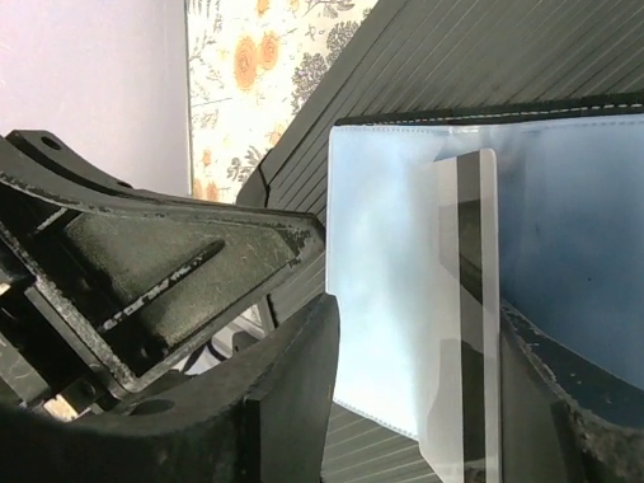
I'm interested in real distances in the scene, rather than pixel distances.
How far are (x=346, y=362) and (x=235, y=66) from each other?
1.194 ft

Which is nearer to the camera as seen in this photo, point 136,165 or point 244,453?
point 244,453

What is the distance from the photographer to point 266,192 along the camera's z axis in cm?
25.5

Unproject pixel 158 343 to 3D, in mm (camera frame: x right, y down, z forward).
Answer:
(-56, 35, 202)

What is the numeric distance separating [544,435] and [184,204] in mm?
155

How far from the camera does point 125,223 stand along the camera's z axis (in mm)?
198

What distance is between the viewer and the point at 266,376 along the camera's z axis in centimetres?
9.1

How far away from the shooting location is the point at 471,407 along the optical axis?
0.128 metres

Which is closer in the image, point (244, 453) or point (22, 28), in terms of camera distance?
point (244, 453)

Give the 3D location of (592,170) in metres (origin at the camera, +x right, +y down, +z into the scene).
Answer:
(0.058, -0.015, 0.111)

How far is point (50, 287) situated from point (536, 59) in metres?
0.162

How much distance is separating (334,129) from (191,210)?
5.7 centimetres

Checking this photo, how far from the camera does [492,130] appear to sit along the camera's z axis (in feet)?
0.439

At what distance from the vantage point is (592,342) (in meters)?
0.112

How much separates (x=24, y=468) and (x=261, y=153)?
43.7 centimetres

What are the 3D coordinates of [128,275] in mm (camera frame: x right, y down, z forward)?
(-65, 12, 201)

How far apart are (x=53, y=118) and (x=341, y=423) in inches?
20.78

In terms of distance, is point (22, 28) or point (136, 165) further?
point (136, 165)

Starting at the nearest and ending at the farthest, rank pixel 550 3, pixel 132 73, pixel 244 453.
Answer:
pixel 244 453, pixel 550 3, pixel 132 73

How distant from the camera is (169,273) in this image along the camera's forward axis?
0.655ft

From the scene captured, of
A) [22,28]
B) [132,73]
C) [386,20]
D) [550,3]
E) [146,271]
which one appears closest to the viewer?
[550,3]

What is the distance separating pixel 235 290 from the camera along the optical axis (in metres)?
0.199

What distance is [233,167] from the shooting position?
1.677 ft
